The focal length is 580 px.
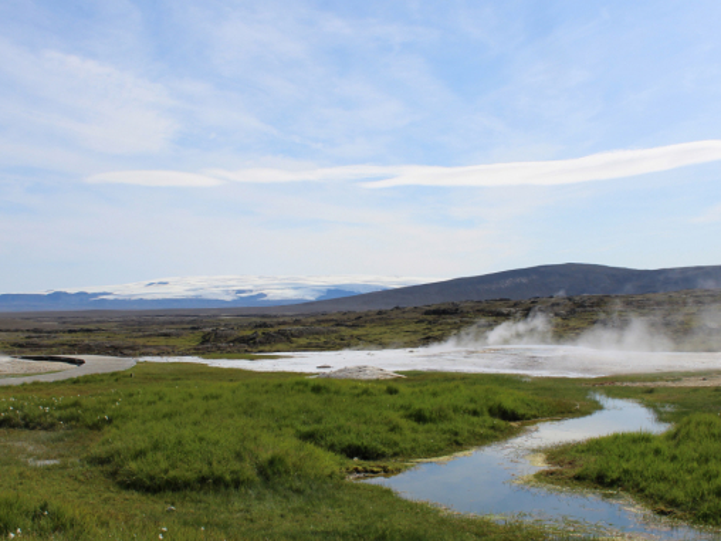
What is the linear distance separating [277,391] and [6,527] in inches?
742

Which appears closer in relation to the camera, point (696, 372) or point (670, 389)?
point (670, 389)

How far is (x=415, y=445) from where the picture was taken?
20126 mm

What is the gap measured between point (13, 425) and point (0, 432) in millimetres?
1163

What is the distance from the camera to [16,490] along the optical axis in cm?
1270

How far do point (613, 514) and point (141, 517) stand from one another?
1061 centimetres

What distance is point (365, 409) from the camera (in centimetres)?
2355

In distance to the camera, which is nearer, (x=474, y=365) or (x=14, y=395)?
(x=14, y=395)

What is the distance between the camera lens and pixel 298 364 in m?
53.3

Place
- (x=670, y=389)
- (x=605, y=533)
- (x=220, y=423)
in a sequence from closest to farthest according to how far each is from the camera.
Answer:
(x=605, y=533)
(x=220, y=423)
(x=670, y=389)

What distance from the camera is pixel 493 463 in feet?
60.5

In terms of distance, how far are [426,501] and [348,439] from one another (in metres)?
5.98

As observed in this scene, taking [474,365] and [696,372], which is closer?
[696,372]

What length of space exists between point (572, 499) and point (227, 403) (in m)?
14.4

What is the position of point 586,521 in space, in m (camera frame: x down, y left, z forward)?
(5.67, -5.09, 12.82)

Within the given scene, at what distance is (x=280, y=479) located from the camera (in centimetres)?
1546

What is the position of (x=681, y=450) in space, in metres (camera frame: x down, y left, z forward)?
(5.29, -9.37, 16.68)

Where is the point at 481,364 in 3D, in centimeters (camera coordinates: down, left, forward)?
(849, -1084, 5131)

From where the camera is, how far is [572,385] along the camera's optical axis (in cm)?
3559

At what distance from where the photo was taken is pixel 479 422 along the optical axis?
23.2 m

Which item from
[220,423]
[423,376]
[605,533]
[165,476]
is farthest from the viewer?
[423,376]

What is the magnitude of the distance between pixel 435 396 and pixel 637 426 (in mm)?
8461

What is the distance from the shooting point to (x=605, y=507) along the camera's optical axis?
13.9 m
